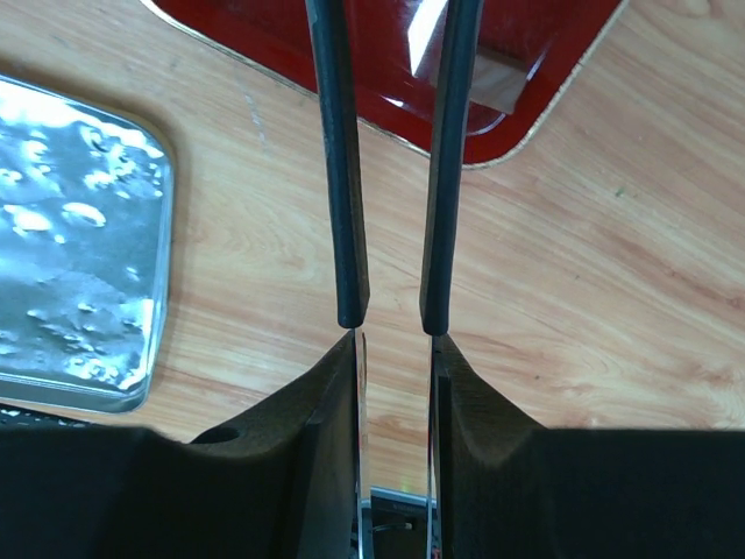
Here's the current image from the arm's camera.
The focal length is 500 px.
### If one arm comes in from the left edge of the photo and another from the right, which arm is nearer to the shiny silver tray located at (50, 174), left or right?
Left

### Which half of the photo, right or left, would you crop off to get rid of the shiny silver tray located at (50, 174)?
Left

